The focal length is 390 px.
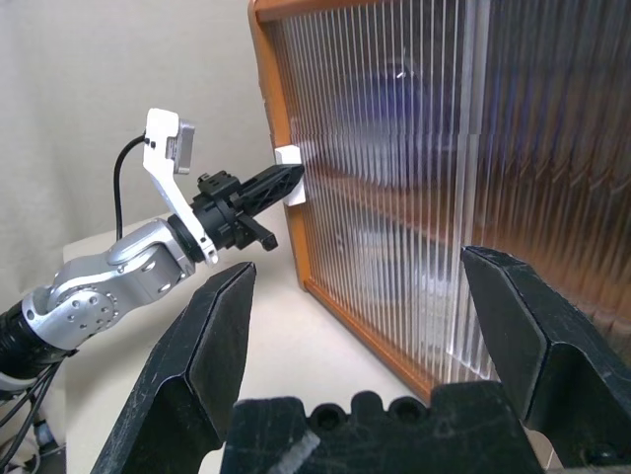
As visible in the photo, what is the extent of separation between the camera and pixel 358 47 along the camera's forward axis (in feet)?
0.746

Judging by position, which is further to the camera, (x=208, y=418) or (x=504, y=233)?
(x=504, y=233)

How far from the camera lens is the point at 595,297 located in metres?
0.163

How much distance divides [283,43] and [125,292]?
0.222m

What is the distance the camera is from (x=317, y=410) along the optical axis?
63 mm

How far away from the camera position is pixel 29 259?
2.662 feet

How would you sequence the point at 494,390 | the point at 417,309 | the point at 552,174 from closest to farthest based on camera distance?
the point at 494,390 → the point at 552,174 → the point at 417,309

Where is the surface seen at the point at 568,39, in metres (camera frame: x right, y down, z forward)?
(0.093, -0.071, 0.137)

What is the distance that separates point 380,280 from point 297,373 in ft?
0.346

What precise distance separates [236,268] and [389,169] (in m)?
0.164

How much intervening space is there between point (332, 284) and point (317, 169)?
115 millimetres

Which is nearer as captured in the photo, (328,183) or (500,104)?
(500,104)

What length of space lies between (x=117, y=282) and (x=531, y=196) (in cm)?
26.7

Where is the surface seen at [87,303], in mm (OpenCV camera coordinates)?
(-158, 48, 273)

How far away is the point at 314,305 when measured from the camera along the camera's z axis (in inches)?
15.75

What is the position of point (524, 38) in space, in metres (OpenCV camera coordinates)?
(0.084, -0.077, 0.149)

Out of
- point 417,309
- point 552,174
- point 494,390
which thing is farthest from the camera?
point 417,309

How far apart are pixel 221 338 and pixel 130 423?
0.024m

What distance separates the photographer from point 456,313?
23.1 centimetres

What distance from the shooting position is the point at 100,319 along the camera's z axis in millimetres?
284

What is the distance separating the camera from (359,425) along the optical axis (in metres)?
0.061

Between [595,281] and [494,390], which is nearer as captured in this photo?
[494,390]

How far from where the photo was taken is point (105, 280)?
0.276 m
